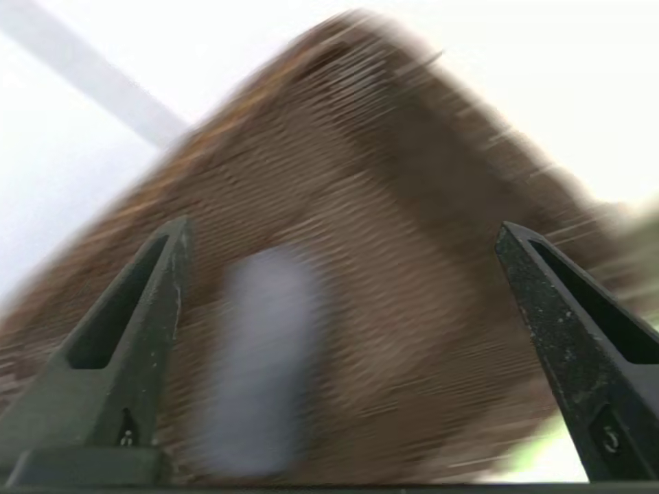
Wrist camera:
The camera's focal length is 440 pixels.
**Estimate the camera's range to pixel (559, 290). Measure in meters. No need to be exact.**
approx. 0.10 m

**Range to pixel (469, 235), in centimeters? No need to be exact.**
approx. 23 cm

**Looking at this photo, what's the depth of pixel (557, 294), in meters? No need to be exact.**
approx. 0.10 m

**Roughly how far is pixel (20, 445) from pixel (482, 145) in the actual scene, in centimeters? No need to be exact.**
approx. 18 cm

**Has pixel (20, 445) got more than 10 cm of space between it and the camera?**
no

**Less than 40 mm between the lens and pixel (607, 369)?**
no

